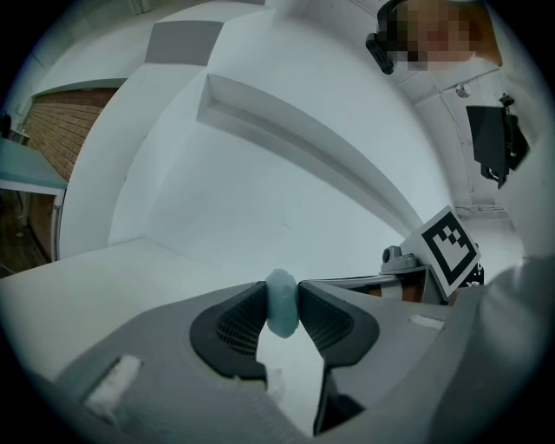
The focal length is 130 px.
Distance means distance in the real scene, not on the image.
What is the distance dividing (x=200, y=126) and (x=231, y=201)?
14.90 inches

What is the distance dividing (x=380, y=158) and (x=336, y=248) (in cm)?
54.3

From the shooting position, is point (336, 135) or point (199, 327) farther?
point (336, 135)

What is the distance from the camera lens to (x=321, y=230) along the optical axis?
24.81 inches

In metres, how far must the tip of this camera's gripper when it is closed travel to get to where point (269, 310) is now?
0.030

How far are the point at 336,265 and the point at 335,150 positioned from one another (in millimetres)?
604

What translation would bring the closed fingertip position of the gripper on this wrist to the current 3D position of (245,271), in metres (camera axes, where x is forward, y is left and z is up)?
(0.417, 0.148, -0.168)

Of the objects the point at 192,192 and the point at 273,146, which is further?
the point at 273,146

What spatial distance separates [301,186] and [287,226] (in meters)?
0.201

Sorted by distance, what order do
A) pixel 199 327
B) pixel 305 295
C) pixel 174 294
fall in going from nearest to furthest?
pixel 199 327 < pixel 305 295 < pixel 174 294

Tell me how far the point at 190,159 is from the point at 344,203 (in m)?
0.776

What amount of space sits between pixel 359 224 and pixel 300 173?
46.7 cm

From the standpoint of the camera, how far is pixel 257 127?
1.733 ft

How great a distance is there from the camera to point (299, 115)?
450 millimetres

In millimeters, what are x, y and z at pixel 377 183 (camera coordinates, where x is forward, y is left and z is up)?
(658, -590, 220)

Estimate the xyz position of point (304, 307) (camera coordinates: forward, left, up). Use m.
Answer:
(0.095, -0.021, -0.072)

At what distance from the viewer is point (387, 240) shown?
0.808 m

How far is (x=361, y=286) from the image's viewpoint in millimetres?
102

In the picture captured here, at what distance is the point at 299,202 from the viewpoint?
1.949 feet

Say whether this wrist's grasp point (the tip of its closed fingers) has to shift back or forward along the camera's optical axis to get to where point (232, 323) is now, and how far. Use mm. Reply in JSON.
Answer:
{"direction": "back", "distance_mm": 49}

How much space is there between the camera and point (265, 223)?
0.551 meters

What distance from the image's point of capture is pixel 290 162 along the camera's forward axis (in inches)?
22.69

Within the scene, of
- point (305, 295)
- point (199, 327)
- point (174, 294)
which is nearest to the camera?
point (199, 327)

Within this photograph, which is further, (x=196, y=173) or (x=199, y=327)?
(x=196, y=173)

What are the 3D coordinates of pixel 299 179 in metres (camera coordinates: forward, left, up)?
(0.591, -0.097, 0.188)

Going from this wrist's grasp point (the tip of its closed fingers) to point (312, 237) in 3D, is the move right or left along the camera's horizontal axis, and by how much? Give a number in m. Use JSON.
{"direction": "right", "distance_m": 0.156}

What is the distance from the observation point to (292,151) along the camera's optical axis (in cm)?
57.8
